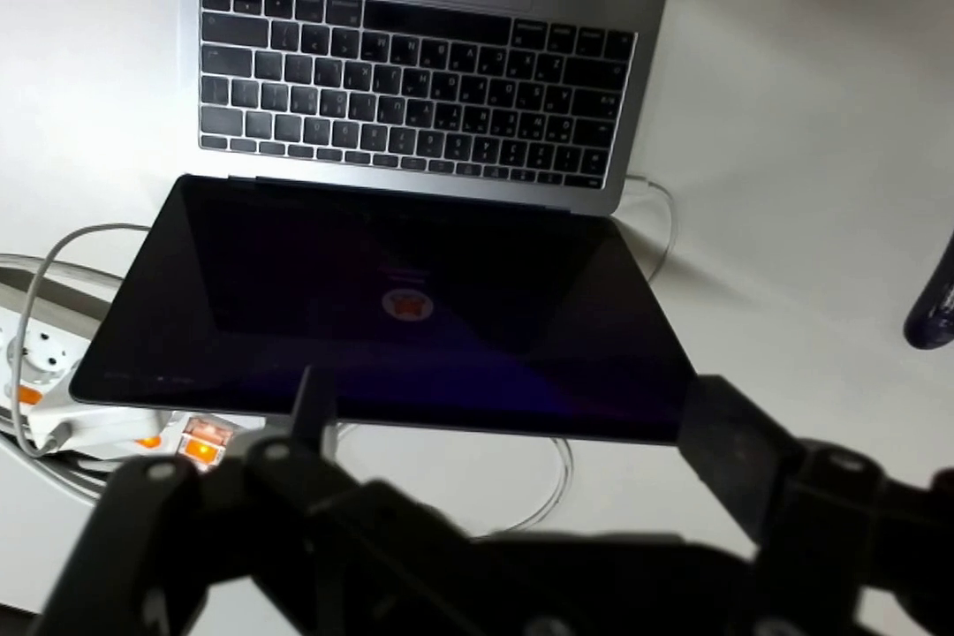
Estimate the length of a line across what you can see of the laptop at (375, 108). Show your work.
Physical size: about 29.9 cm
Opposite edges: (187, 108), (640, 108)
Size in pixels = 640 - 187 = 453 px
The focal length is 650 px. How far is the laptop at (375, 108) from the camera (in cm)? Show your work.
Distance = focal length * physical size / size in pixels = 650 * 29.9 / 453 = 42.9 cm
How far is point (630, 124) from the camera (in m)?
0.437
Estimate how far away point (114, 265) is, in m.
0.462
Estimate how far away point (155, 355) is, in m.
0.302
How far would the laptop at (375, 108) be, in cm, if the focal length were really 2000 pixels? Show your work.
Distance = focal length * physical size / size in pixels = 2000 * 29.9 / 453 = 132.0 cm
